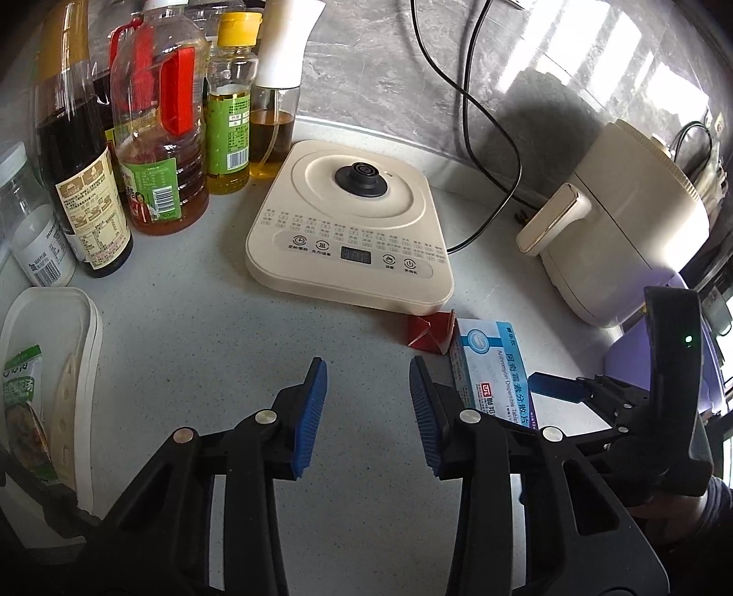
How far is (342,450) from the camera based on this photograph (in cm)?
15.7

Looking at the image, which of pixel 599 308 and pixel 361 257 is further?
pixel 599 308

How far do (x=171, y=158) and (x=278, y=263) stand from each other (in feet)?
0.40

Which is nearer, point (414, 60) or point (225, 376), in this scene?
point (225, 376)

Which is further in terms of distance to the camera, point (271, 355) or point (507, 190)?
point (507, 190)

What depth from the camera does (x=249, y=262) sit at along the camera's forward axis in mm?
187

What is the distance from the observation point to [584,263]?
27.6 centimetres

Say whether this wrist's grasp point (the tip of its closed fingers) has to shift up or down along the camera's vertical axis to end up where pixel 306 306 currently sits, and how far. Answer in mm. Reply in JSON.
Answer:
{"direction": "up", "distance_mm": 26}

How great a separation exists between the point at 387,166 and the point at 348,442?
0.30 meters

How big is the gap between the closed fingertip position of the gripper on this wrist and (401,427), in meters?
0.08

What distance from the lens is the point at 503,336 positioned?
22.0 cm

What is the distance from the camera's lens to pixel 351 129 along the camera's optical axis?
316mm

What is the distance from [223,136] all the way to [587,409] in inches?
18.64

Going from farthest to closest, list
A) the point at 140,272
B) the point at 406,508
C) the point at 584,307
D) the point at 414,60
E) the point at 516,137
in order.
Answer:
1. the point at 516,137
2. the point at 584,307
3. the point at 414,60
4. the point at 140,272
5. the point at 406,508

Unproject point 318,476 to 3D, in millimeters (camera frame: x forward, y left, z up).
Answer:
(143, 28, -110)

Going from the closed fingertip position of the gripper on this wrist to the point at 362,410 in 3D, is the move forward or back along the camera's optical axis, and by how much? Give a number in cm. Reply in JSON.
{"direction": "forward", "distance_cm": 4.6}

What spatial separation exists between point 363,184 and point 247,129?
0.429 ft

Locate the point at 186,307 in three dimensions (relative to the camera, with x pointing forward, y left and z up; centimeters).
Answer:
(17.7, 13.2, -1.0)

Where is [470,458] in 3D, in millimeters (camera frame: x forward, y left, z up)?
(63, -28, -44)

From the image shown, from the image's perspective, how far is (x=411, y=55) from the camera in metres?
0.24

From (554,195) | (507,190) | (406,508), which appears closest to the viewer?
(406,508)

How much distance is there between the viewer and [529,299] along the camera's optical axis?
0.30 meters

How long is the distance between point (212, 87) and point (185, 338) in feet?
0.68

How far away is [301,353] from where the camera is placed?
0.19 metres

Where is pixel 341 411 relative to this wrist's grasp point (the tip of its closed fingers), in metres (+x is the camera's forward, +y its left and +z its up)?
(0.041, 0.016, -0.042)

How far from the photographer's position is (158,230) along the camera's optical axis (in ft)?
0.64

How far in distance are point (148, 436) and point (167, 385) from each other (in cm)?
3.8
